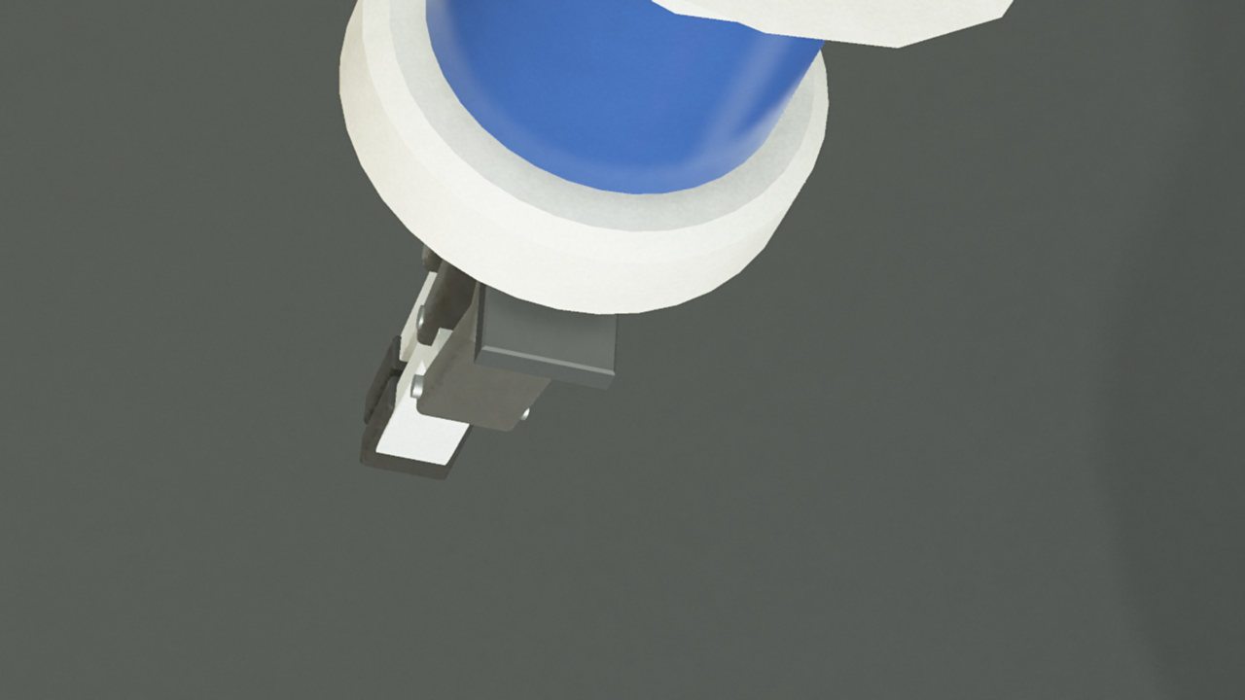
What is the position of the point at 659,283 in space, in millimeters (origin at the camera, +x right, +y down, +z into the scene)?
(6, -11, 669)

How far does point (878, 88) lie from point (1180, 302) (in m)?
0.115

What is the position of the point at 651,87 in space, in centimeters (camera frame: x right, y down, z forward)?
(0.5, -4.1, 63.2)

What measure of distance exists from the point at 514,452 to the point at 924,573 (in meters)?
0.125

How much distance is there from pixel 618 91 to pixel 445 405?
0.361 feet

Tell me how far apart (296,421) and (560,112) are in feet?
1.776

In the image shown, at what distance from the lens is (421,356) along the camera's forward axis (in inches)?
29.47

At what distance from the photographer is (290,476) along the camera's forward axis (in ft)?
3.823

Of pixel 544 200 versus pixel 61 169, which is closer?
pixel 544 200

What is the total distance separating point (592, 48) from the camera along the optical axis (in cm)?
62.7

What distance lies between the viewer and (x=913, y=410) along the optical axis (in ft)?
3.866

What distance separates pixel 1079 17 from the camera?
1.244 m

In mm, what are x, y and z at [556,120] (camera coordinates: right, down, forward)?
(-11, -37, 644)

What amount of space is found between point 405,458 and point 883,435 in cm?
41.1

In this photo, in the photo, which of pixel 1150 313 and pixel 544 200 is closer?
pixel 544 200

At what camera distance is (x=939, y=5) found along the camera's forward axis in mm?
560

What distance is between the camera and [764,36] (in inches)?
24.56

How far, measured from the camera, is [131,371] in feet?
3.873

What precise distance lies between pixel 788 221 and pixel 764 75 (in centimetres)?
57.2

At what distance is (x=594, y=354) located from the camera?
2.210ft
